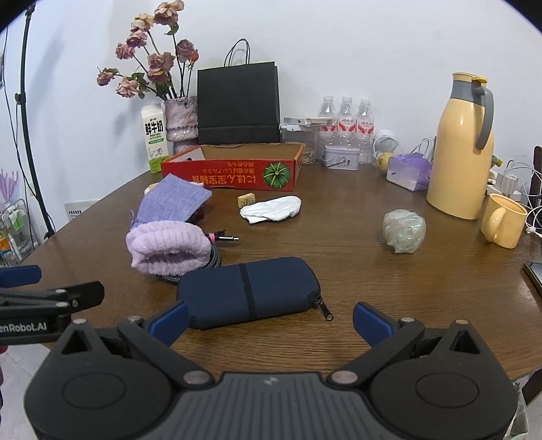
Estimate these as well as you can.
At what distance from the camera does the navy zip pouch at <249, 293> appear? 22.9 centimetres.
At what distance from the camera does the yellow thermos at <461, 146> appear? 36.0 centimetres.
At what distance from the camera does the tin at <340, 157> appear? 68.5 centimetres.
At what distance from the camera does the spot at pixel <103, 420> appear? 3.4 centimetres.
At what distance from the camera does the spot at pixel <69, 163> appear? 94.1 centimetres.
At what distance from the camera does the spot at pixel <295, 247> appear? 34.2 centimetres.
